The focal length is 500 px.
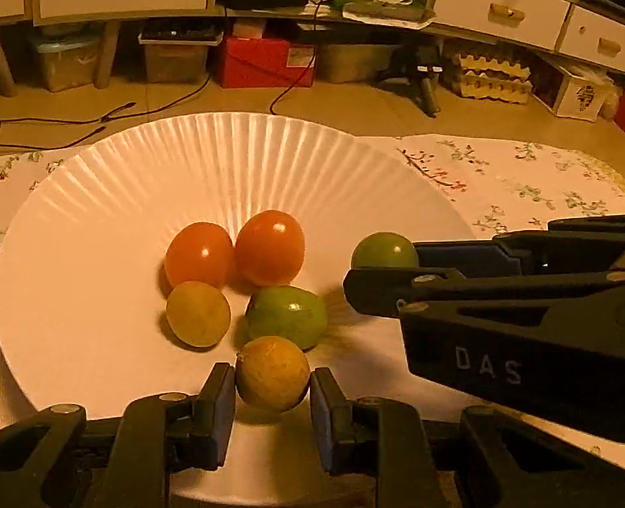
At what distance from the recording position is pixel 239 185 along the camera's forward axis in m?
0.257

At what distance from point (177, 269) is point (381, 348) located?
0.091 metres

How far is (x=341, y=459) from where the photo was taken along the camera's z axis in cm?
9.6

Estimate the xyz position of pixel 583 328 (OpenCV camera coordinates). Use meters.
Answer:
(0.057, 0.015, 0.091)

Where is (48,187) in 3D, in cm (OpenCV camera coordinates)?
(-12.0, -3.1, 20.2)

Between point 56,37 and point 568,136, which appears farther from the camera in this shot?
point 568,136

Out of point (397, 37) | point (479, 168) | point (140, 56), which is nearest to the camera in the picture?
point (479, 168)

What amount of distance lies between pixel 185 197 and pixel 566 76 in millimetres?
1486

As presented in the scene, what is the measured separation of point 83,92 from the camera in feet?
3.262

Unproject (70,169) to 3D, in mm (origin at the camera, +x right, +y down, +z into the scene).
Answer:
(-114, -41, 214)

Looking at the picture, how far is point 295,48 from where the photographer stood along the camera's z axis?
108.6 cm

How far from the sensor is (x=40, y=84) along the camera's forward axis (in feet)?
3.224

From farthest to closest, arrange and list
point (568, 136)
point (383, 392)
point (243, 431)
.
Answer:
point (568, 136) → point (383, 392) → point (243, 431)

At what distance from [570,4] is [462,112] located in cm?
50.7

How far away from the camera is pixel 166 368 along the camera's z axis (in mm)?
182

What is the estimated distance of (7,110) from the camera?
0.905 metres

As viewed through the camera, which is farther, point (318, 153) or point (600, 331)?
point (318, 153)

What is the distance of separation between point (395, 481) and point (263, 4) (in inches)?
42.53

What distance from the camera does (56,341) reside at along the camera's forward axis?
15.9 cm

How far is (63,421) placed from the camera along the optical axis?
8.2 centimetres

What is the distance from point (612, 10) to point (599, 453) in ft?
5.194

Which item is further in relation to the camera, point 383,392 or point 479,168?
point 479,168

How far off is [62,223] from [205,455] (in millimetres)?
146
